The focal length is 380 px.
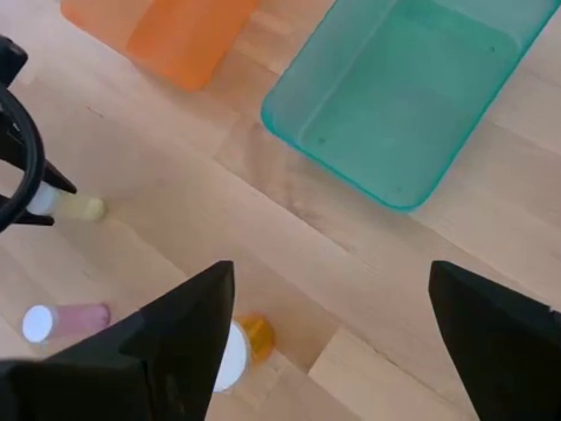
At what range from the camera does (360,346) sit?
28.0 centimetres

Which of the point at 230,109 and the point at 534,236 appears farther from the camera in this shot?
the point at 230,109

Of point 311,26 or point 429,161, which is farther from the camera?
point 311,26

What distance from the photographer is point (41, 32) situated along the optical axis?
44.4 cm

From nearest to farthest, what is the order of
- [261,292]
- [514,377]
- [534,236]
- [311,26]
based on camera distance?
1. [514,377]
2. [534,236]
3. [261,292]
4. [311,26]

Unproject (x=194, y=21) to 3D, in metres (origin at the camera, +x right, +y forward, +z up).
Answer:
(-0.073, 0.329, 0.162)

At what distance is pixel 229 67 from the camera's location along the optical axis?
0.360m

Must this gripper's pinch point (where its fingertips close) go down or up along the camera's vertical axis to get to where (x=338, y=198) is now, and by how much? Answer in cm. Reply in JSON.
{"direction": "up", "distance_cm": 2.8}

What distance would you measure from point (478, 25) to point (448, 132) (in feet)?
0.307

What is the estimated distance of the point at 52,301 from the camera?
14.57 inches

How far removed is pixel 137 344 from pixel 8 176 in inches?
17.48

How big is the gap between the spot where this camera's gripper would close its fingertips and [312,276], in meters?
0.195

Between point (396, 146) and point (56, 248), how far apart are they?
1.087ft

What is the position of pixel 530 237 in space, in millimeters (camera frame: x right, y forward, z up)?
(178, 258, -20)

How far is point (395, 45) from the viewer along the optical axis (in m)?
0.312

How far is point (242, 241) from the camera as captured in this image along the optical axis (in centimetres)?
32.4

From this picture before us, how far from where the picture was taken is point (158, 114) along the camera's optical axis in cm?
37.5

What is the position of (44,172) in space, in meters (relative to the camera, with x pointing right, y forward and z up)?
(-0.186, 0.311, 0.030)

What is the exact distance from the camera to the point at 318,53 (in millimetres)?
276

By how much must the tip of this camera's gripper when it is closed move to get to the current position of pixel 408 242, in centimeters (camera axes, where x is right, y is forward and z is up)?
(8.0, 17.5, -0.6)

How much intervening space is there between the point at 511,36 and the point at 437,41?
0.181ft

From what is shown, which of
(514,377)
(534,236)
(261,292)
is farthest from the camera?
(261,292)

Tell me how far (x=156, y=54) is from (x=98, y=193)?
14.8cm

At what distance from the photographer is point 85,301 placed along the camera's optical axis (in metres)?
0.359

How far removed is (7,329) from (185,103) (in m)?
0.276

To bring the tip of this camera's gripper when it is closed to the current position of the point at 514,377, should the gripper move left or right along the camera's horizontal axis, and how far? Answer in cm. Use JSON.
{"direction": "right", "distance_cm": 2.7}

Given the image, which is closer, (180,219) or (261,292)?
(261,292)
